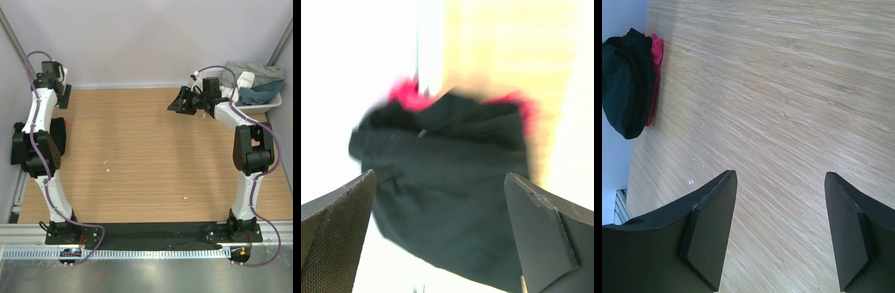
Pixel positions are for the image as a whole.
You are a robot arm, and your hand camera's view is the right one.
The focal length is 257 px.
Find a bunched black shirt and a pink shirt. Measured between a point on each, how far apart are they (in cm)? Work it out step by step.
Bunched black shirt: at (623, 81), depth ≈ 52.0 cm
Pink shirt: at (655, 64), depth ≈ 54.0 cm
Offset in the image plane ≈ 7.1 cm
Depth offset = 54.0 − 52.0 = 2.0 cm
Distance = √(offset in the image plane² + depth offset²) = √(7.1² + 2.0²) = 7.4 cm
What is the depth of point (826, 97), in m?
0.27
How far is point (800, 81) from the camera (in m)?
0.29
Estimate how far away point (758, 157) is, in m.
0.34
